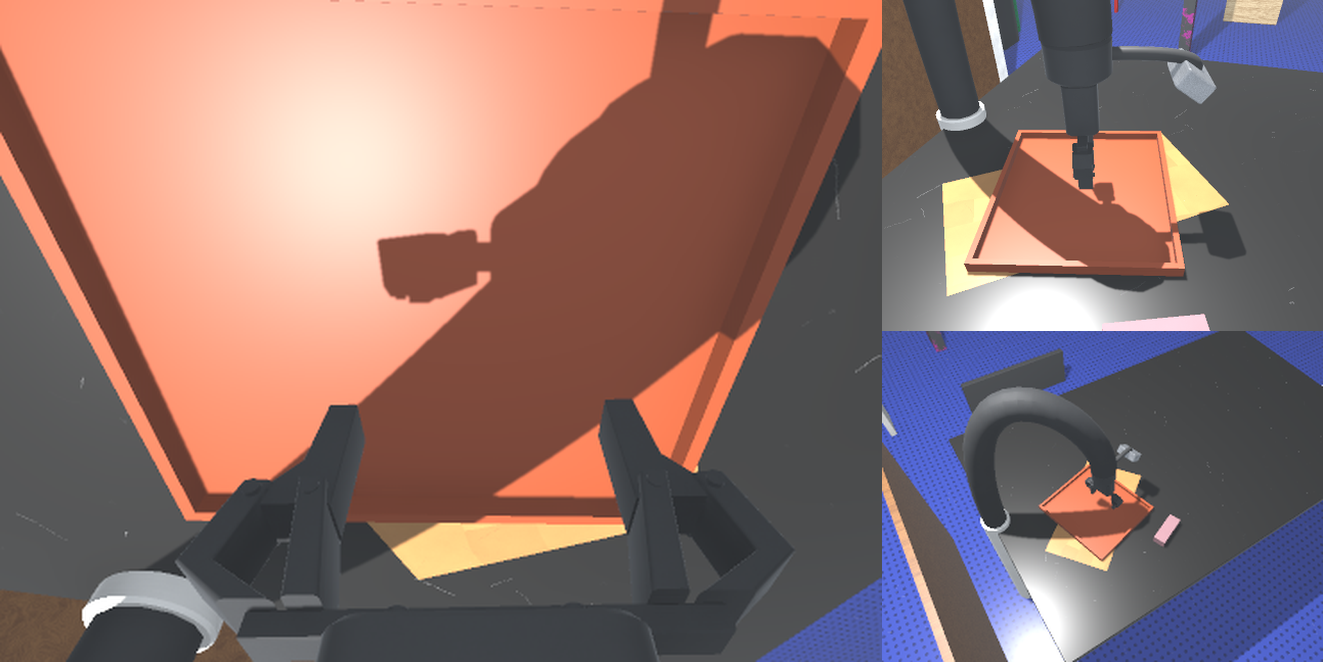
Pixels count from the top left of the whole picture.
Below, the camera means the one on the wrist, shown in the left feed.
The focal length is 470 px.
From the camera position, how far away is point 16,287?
0.714ft

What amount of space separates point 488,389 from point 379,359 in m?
0.055

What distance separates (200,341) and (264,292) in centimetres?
4.3

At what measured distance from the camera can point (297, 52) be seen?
0.157 metres

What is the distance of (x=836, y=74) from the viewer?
141 millimetres

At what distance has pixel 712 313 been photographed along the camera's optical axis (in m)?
0.200

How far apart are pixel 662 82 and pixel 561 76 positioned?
0.111 feet

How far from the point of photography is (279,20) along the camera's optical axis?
153 millimetres

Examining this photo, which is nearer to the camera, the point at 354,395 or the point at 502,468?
the point at 354,395

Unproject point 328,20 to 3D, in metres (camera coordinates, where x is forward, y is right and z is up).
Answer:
(0.152, -0.034, 0.096)

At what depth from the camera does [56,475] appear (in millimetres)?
289

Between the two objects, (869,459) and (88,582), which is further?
(88,582)

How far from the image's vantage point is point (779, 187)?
0.547ft

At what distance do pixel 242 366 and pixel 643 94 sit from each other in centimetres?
20.3

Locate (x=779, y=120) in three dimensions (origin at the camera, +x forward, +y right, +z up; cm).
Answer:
(15.7, 11.7, 7.3)

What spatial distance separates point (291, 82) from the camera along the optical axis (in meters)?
0.162

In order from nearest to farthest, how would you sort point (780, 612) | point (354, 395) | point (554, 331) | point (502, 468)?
point (554, 331), point (354, 395), point (502, 468), point (780, 612)
